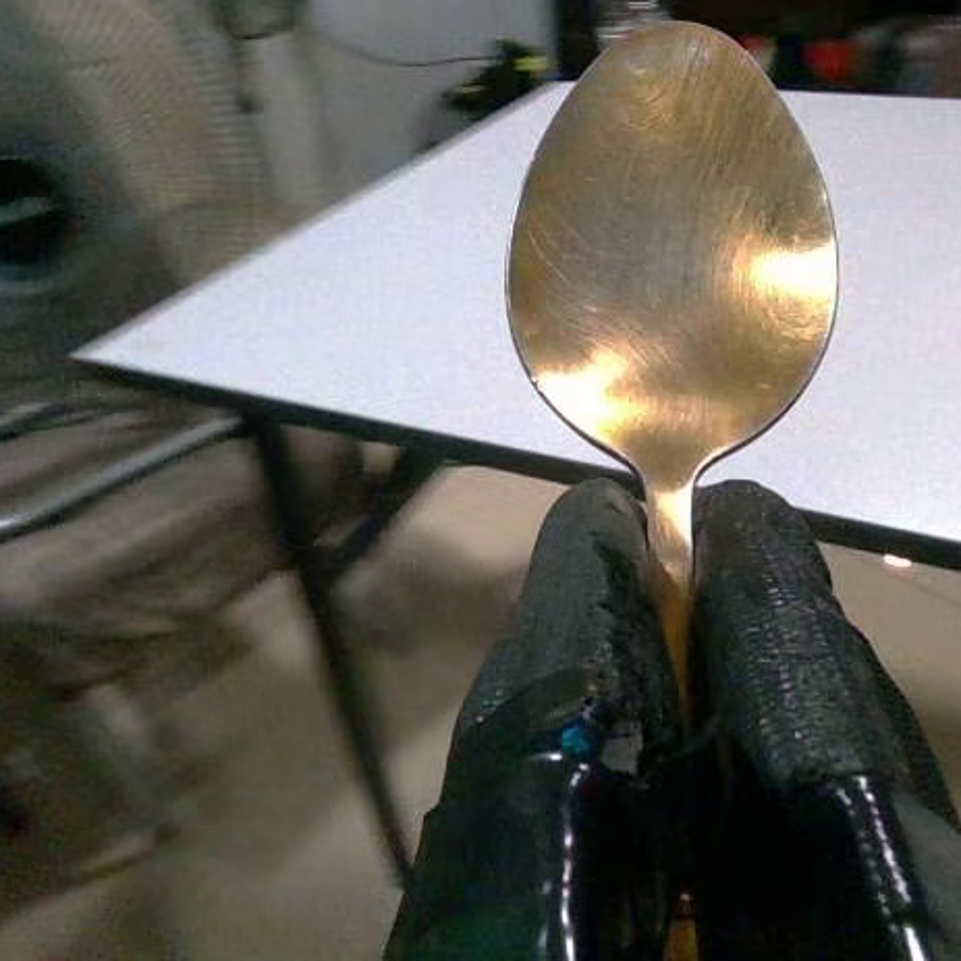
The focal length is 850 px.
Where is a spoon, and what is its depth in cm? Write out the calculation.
Location: (671, 254)
Edge pixels: (507, 285), (793, 403)
Size in the image = sqrt((793 - 507)^2 + (403 - 285)^2) = 309 px
Physical size ≈ 4.2 cm
Depth = focal length * physical size / size in the image = 850 * 4.2 / 309 = 11.6 cm
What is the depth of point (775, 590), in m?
0.073
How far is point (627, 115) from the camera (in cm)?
11.5
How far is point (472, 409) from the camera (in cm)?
40.3
